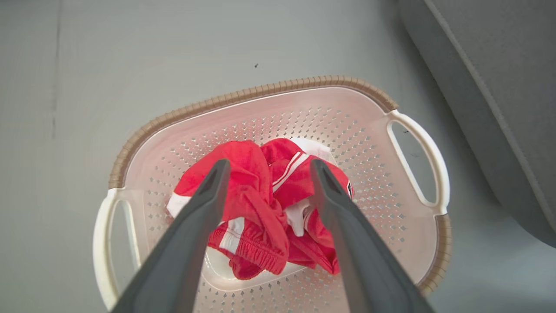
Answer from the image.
Operator: Tell me the distance from the viewpoint to the basket @ x=260, y=91. [mm]
Robot: 216 millimetres
Operator: Please report the distance between the lens and point x=119, y=231. [mm]
Robot: 302 millimetres
Operator: What's the camera depth reading for point x=252, y=229 in mm?
Robot: 194 millimetres
Operator: How far is point x=151, y=62 from where the picture was taken in mm?
Robot: 395 millimetres
Operator: Report the depth value at point x=318, y=143. [mm]
Robot: 334 millimetres
